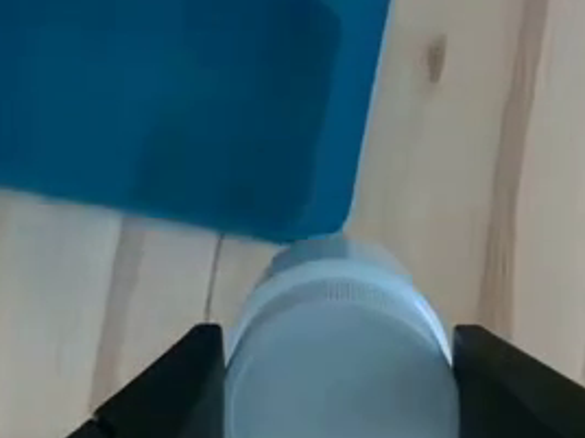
* **point [1, 345] depth estimate (cm):** 31.0
* **point [105, 306] depth estimate (cm):** 31.4
* **point [84, 436] depth estimate (cm):** 7.1
* **point [195, 223] depth estimate (cm):** 31.3
* **point [245, 94] depth estimate (cm):** 32.2
